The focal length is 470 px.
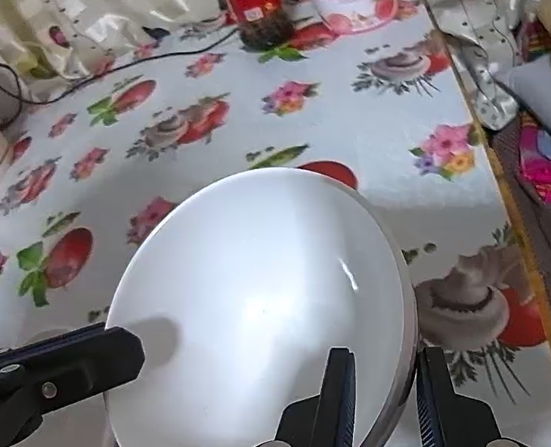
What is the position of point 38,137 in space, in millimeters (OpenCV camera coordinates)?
(-368, -131, 640)

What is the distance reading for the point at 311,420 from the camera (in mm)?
89

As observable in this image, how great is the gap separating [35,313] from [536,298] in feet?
1.314

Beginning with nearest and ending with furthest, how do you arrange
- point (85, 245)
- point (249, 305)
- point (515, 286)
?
point (249, 305)
point (515, 286)
point (85, 245)

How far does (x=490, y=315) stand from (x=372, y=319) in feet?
0.392

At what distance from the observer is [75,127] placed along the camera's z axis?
59.5 cm

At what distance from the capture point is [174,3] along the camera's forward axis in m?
0.614

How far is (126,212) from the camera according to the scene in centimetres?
41.3

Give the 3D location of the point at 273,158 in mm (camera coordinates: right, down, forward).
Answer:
(-2, -53, 379)

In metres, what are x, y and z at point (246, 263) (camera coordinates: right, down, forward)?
(-0.011, 0.015, 0.176)

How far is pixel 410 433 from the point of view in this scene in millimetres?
208

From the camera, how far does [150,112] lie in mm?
521

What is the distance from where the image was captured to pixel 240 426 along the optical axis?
160mm

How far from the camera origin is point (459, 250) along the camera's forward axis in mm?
259

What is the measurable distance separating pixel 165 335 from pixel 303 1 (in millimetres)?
532

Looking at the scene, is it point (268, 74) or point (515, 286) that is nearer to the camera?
point (515, 286)

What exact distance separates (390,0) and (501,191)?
0.284 metres

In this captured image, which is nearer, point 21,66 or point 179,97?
point 179,97

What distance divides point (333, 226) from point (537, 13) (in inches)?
24.27

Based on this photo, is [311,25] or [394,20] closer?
[394,20]

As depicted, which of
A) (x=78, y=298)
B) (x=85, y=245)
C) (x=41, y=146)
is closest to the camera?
(x=78, y=298)

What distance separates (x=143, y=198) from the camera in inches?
16.41

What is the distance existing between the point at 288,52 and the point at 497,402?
41.4 cm
